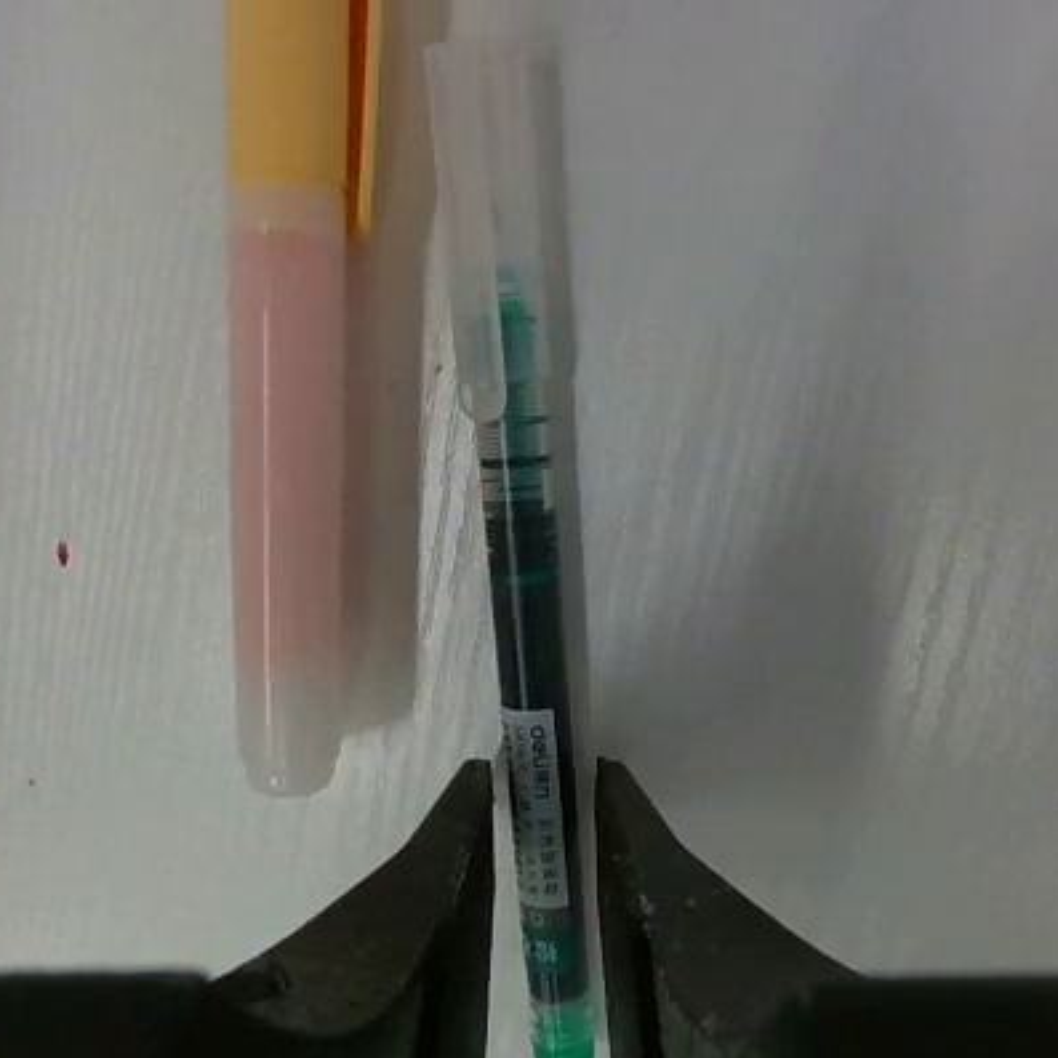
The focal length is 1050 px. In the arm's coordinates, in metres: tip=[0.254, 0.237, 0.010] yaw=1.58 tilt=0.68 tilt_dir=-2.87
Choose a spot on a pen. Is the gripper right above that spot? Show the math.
Pen: pixel (299, 54)
Where the gripper would land: (544, 787)
Error right in the image ≈ -0.028 m
Error up in the image ≈ 0.096 m
Image right, in the arm's axes = (cos(yaw), sin(yaw)) = (cos(1.58), sin(1.58)) = (-0.009, 1.000)
Image up, in the arm's axes = (-sin(yaw), cos(yaw)) = (-1.000, -0.009)
Move = error right × image right + error up × image up = -0.028 × (-0.009, 1.000) + 0.096 × (-1.000, -0.009) = (-0.096, -0.029) m
New position = tip + move = (0.254, 0.237) + (-0.096, -0.029) = (0.158, 0.208) m
Length of the move = √((-0.096)² + (-0.029)²) = 0.100 m
Lined up (within 0.02 m)? 0.100 ≥ 0.02, so no
